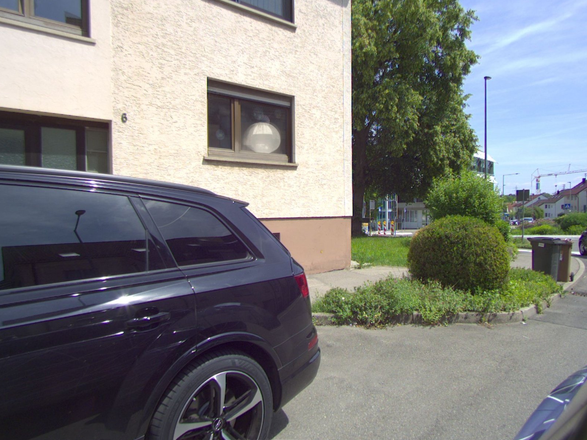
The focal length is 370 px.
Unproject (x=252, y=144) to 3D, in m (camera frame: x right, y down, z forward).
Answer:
(-0.80, -1.43, 7.08)

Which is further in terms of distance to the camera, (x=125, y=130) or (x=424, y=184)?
(x=424, y=184)

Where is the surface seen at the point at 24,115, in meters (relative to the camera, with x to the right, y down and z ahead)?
(-3.65, -1.37, 4.70)

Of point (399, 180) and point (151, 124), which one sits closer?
point (151, 124)

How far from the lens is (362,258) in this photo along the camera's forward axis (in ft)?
28.9

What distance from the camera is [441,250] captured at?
605cm

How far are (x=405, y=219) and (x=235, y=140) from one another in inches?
1940

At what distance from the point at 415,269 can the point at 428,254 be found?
41cm

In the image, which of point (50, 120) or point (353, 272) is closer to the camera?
point (50, 120)

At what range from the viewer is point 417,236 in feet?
21.3

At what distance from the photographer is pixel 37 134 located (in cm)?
479

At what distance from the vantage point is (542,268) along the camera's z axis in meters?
8.11

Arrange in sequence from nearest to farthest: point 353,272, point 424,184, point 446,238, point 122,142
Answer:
point 122,142 < point 446,238 < point 353,272 < point 424,184

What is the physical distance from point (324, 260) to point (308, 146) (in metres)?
2.38

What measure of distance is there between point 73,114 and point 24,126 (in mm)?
638

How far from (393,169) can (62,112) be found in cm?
1563

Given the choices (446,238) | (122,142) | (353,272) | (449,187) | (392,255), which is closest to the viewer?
(122,142)

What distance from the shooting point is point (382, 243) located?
14050 mm

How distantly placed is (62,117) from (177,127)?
167 centimetres

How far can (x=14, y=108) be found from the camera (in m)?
4.48

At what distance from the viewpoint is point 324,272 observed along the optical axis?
8.05m

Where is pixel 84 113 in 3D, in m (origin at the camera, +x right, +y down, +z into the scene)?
(-2.99, -1.47, 5.01)

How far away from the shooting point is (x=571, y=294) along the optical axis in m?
7.46
